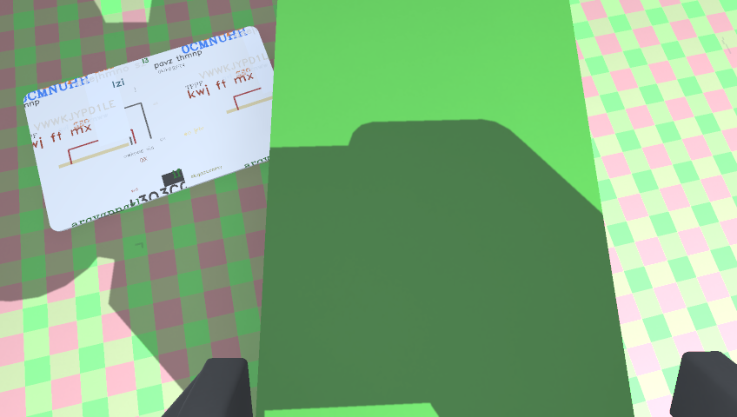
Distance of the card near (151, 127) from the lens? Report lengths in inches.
6.3 in.
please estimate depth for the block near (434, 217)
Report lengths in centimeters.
8.2 cm.
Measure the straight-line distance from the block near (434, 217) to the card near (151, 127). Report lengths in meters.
0.120 m.
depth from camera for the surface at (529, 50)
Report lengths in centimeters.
9.3 cm.
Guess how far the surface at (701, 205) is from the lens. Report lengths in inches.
6.2 in.
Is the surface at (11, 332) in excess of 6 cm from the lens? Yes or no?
Yes.
